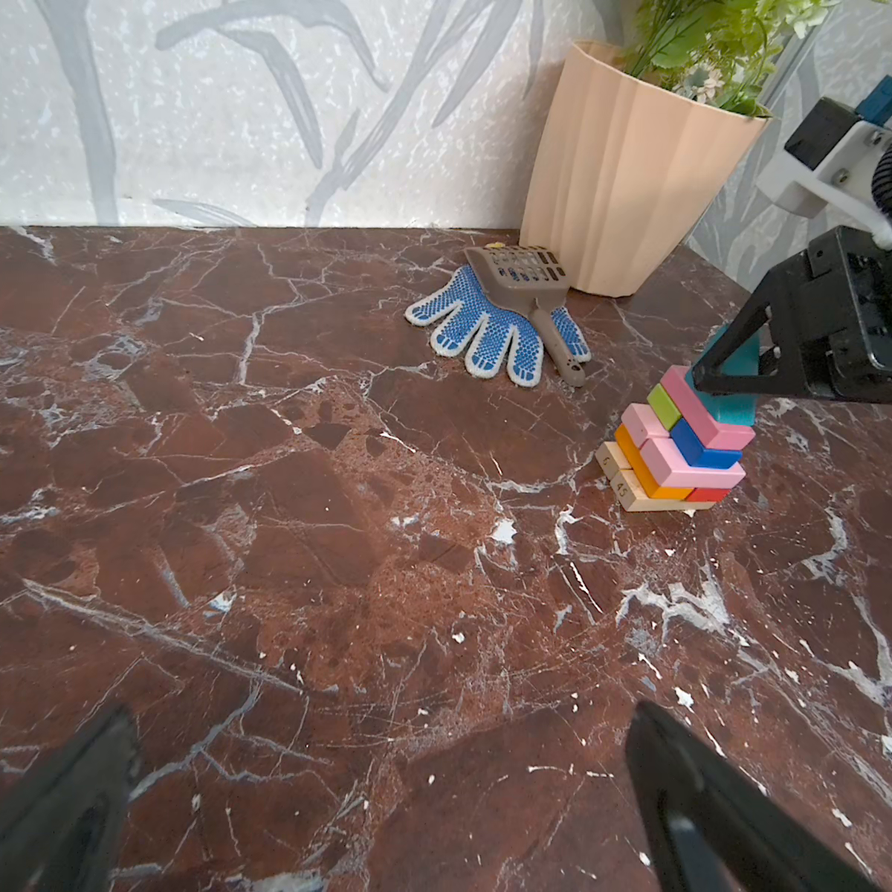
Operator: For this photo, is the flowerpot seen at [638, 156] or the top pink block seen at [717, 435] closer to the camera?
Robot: top pink block
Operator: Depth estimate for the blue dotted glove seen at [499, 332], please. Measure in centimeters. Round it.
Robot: 46
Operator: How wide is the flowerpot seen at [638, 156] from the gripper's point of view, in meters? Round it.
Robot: 0.17
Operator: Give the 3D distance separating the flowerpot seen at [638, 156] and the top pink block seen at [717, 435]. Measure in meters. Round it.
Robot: 0.27
